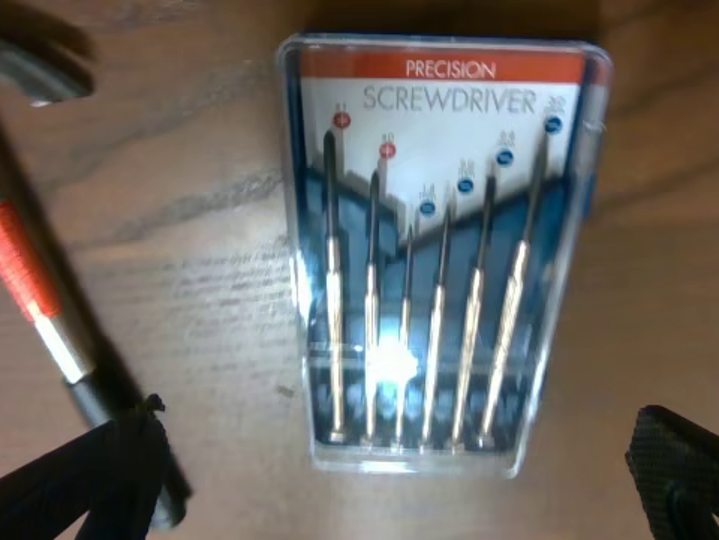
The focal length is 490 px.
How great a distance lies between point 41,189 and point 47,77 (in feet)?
0.118

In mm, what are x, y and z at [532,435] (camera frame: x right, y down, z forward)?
(62, 60, 171)

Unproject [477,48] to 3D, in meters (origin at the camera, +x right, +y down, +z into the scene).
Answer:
(0.026, -0.049, 0.105)

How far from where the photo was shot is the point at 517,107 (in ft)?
0.364

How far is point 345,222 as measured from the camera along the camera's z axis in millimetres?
127

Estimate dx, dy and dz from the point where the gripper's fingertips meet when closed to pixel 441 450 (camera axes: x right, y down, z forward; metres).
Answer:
(0.021, 0.027, 0.068)

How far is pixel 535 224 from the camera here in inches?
4.80

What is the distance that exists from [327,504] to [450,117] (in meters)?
0.161

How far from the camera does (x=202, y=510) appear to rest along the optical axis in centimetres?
20.9

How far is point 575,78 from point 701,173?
0.047m

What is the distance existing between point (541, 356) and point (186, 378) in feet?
0.385

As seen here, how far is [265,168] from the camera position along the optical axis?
13.0 cm

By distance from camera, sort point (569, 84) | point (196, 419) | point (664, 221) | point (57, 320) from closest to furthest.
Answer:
point (569, 84) < point (664, 221) < point (57, 320) < point (196, 419)

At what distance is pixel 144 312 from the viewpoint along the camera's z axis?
0.158 m

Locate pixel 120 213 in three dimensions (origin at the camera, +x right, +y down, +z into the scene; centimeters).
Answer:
(-6.7, -1.6, 14.1)

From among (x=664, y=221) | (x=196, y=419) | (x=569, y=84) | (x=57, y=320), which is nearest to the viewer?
(x=569, y=84)

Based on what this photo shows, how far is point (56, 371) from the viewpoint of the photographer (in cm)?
17.5

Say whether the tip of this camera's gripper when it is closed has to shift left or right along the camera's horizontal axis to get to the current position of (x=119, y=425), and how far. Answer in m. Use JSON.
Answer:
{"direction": "left", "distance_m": 0.048}

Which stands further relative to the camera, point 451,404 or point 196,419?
point 196,419

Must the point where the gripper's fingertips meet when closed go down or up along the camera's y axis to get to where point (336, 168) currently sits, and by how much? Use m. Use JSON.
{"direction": "up", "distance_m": 0.059}

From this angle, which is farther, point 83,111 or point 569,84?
point 83,111

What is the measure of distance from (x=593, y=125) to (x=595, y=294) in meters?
0.055

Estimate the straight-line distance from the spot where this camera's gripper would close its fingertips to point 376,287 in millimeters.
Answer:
51

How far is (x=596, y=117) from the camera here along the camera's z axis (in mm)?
105

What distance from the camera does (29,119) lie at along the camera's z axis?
5.10 inches

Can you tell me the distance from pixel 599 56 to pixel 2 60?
130mm
